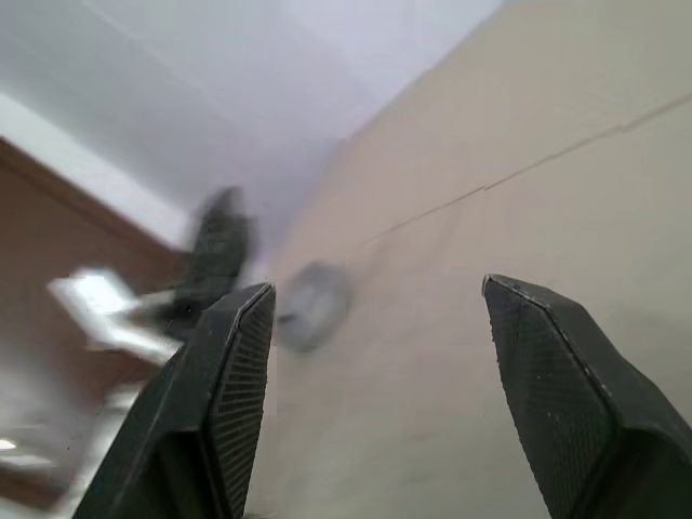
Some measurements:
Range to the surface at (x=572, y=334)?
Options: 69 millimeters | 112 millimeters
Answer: 69 millimeters
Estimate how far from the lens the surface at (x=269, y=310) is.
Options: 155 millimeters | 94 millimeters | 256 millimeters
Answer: 94 millimeters
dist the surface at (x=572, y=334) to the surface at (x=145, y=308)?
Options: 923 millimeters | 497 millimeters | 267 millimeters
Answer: 267 millimeters
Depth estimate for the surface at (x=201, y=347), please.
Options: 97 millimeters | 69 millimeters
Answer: 69 millimeters
